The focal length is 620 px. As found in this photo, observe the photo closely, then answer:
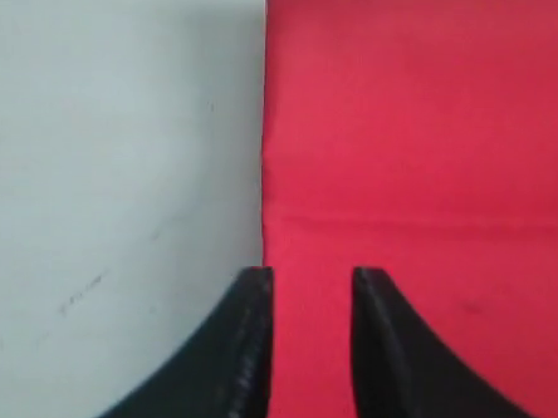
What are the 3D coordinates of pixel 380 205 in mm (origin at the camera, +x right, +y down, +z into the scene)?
(47, -2, 288)

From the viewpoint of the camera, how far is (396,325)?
10.5 centimetres

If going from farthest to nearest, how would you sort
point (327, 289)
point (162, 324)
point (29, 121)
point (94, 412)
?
point (29, 121)
point (327, 289)
point (162, 324)
point (94, 412)

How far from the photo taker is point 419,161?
28.9 cm

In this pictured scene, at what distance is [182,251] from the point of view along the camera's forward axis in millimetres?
298

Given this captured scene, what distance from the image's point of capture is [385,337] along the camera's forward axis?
105 mm

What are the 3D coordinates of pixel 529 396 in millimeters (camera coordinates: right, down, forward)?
(30, 22, 76)

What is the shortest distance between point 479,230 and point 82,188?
191 millimetres

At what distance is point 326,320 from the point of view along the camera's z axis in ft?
0.926

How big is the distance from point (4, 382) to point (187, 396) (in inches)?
9.30

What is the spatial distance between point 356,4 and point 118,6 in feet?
0.426

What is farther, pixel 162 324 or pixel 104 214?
pixel 104 214

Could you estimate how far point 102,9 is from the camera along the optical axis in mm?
332

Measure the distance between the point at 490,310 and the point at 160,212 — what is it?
0.159 metres

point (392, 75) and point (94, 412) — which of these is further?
point (392, 75)

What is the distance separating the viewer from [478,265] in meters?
0.282

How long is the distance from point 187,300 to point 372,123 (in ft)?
0.675

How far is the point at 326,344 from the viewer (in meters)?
0.280

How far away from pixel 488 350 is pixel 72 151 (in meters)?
0.267

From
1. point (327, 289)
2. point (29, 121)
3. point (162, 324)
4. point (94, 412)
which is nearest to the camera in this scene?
point (94, 412)

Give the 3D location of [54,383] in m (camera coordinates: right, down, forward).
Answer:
(-0.099, 0.076, 0.290)

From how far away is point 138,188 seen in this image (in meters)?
0.307

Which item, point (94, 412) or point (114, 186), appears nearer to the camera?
point (94, 412)
